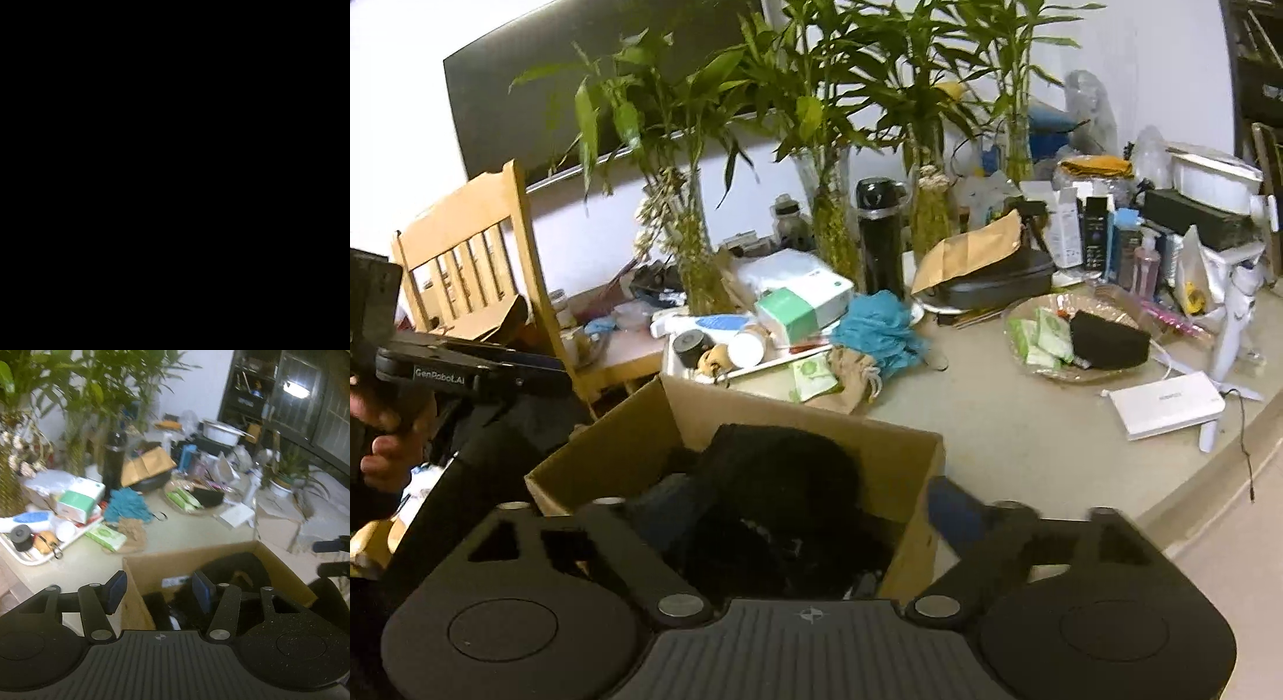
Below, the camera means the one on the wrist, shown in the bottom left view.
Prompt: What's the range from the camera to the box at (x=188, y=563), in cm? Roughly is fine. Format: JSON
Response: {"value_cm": 30}

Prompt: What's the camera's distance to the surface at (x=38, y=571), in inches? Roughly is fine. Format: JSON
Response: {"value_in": 14}

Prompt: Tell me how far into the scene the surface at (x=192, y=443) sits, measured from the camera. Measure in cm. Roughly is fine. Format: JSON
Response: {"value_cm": 101}

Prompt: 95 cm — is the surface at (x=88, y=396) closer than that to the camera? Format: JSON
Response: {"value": true}

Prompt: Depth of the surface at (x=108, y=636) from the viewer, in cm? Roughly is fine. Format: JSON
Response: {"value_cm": 6}

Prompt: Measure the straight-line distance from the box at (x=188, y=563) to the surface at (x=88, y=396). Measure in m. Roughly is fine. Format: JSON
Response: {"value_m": 0.53}

